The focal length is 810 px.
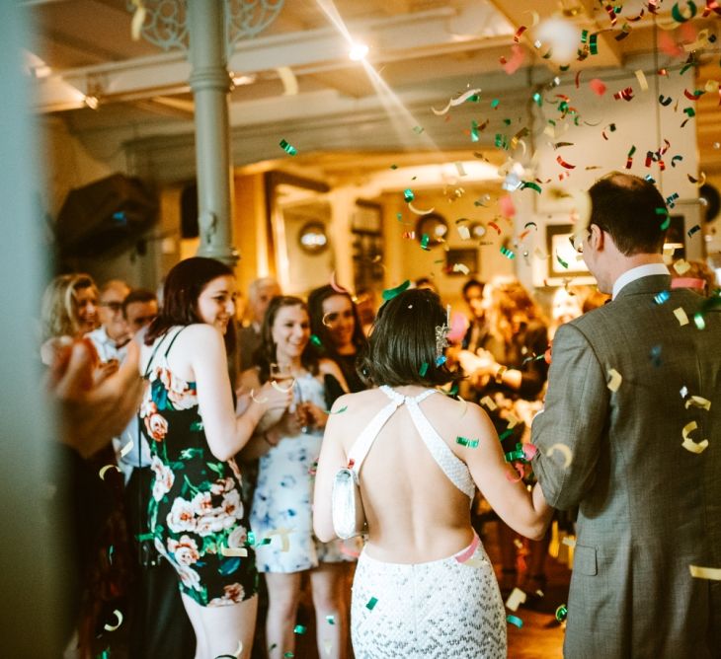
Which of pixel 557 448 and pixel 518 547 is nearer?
pixel 557 448

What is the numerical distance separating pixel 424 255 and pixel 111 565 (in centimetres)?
1193

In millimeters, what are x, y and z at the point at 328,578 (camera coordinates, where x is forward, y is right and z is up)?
(3109, -123, -953)

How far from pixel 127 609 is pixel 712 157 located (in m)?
11.8

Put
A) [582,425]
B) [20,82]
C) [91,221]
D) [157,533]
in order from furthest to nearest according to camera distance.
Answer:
[91,221]
[157,533]
[582,425]
[20,82]

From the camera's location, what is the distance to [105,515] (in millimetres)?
2186

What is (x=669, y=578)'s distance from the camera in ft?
5.86

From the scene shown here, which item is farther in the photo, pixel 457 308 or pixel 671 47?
pixel 457 308

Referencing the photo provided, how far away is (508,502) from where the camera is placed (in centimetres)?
188

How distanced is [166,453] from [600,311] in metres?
1.51

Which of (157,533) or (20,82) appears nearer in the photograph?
(20,82)

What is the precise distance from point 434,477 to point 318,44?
5016 mm

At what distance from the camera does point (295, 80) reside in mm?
7449

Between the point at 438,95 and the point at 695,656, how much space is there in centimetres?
656

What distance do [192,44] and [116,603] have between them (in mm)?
2855

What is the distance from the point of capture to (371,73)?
752cm

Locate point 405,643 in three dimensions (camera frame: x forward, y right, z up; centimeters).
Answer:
(192, 11, -74)

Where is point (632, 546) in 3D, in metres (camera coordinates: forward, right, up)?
(1.76, 0.59, -0.47)

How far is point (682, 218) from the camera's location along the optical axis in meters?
6.68

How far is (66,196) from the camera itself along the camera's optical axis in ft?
29.4

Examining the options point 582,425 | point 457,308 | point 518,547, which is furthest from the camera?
point 457,308

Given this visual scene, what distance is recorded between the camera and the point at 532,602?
4.46m

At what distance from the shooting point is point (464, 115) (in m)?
7.74
